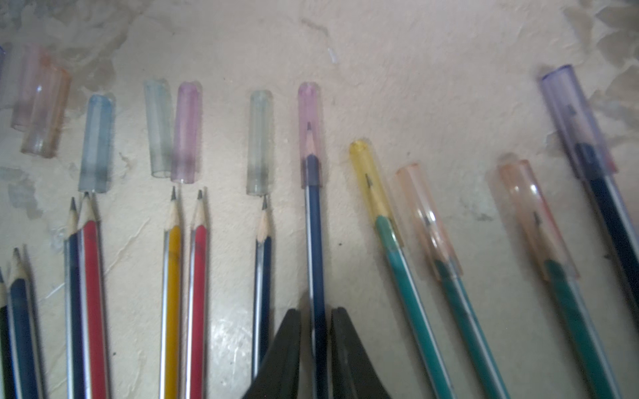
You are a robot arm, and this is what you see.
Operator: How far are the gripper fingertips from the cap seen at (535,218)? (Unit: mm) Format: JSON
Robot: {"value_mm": 101}
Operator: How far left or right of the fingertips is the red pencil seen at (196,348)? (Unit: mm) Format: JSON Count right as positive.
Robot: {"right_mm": -53}
